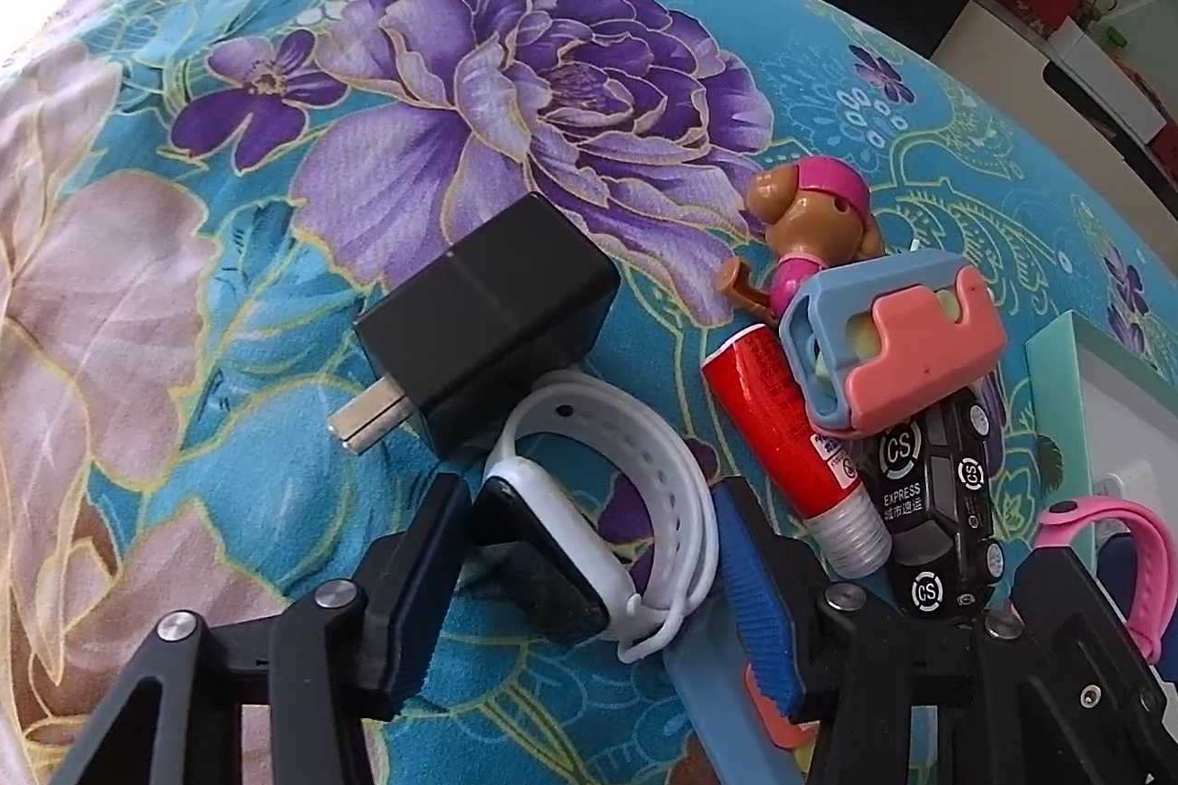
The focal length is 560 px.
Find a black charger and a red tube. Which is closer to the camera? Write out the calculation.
Black charger: at (483, 326), depth ≈ 10.8 cm
Red tube: at (794, 445), depth ≈ 13.5 cm
Compare the depths: 10.8 < 13.5
Closer to the camera: black charger
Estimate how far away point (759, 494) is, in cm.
14.3
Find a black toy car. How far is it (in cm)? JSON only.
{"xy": [936, 509], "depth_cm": 12.5}
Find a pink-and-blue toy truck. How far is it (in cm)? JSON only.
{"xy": [886, 344], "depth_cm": 12.4}
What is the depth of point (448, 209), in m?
0.164
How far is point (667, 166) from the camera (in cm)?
19.4
